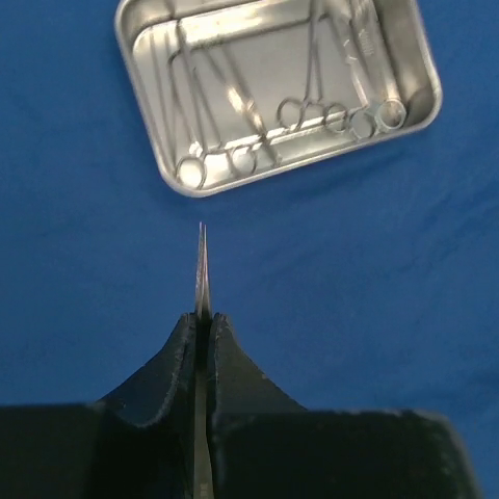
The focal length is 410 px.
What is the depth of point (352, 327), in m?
0.364
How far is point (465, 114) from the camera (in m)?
0.382
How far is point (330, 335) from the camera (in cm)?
36.1
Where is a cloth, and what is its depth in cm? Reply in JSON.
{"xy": [385, 274], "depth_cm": 36.9}
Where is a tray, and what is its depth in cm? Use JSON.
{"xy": [260, 88], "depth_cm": 35.2}
